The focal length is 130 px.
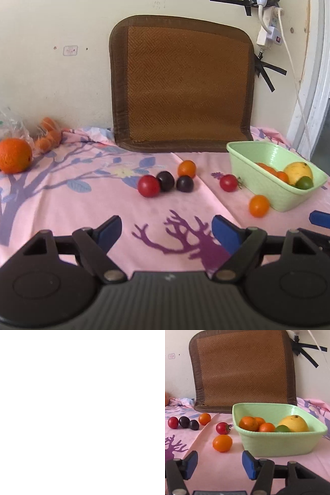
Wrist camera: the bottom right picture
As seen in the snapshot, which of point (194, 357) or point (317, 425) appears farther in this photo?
point (194, 357)

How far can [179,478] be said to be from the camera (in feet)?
0.202

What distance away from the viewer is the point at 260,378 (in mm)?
481

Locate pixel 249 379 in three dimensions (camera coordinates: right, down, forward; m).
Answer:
(0.011, -0.118, 0.486)

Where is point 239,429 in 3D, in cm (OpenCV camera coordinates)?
(-1.1, 2.4, 19.4)

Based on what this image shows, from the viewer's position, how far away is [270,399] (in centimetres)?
50.4

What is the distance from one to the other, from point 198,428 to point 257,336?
37.3 cm

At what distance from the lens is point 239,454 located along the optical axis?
0.732 ft

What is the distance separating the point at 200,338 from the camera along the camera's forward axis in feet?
1.466

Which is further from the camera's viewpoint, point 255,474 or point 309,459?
point 309,459

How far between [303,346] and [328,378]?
0.166 metres

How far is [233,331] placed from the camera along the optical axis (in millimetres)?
436

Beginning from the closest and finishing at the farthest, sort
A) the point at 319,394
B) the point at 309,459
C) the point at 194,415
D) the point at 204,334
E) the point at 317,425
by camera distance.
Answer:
the point at 309,459
the point at 317,425
the point at 194,415
the point at 204,334
the point at 319,394

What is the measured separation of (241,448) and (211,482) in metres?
0.094

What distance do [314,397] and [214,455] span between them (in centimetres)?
47.3

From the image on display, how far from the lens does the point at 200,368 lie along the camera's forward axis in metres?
0.490

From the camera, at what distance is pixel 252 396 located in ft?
1.660

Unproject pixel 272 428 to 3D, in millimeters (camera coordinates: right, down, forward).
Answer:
(47, 28, 249)

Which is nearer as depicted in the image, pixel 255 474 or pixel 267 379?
pixel 255 474

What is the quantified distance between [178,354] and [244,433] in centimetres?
48.5

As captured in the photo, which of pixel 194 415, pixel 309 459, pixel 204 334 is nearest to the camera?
pixel 309 459

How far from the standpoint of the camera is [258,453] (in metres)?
0.214

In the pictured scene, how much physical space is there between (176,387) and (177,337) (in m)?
0.222
